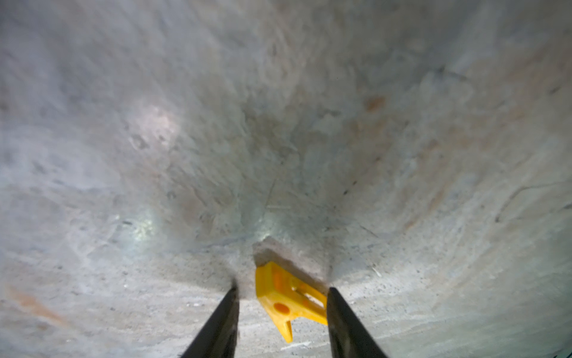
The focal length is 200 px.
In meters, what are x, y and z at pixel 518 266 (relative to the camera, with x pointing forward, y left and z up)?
(0.123, -0.146, -0.048)

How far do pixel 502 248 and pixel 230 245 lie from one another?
0.142 meters

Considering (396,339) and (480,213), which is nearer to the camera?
(480,213)

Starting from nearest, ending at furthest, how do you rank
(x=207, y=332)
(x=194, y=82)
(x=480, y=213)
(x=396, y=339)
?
(x=194, y=82) → (x=207, y=332) → (x=480, y=213) → (x=396, y=339)

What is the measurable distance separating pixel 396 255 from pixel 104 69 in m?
0.123

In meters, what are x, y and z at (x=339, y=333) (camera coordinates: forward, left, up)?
(0.075, -0.021, -0.053)

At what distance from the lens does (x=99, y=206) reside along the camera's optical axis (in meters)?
0.062

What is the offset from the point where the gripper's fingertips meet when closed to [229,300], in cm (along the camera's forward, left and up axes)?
(-1.0, 2.2, 0.4)

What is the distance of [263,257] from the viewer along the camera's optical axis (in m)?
0.086

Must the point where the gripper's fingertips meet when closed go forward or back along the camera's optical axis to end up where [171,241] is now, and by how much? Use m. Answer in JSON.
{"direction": "back", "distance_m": 0.021}

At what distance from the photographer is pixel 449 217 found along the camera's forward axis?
87mm

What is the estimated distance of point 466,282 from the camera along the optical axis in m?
0.126

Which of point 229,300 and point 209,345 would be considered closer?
point 209,345

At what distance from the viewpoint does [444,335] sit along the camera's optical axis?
183 mm

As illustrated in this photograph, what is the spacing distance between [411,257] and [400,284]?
25mm

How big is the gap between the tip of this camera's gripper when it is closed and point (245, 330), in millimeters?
49

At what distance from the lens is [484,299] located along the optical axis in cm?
14.6

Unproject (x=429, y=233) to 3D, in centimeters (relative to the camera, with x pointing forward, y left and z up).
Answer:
(9.2, -6.8, -2.2)

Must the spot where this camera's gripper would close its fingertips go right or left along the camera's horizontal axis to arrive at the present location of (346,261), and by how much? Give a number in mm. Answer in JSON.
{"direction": "right", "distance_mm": 30}

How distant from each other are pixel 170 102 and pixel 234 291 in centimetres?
7.9

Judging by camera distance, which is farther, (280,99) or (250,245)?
(250,245)

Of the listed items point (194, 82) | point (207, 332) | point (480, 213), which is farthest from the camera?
point (480, 213)

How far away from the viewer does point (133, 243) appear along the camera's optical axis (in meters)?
0.072

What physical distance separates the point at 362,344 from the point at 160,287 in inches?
3.27

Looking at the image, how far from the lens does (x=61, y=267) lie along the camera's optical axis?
74mm

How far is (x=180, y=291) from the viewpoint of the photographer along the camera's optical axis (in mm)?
92

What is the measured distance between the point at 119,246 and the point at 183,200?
32 mm
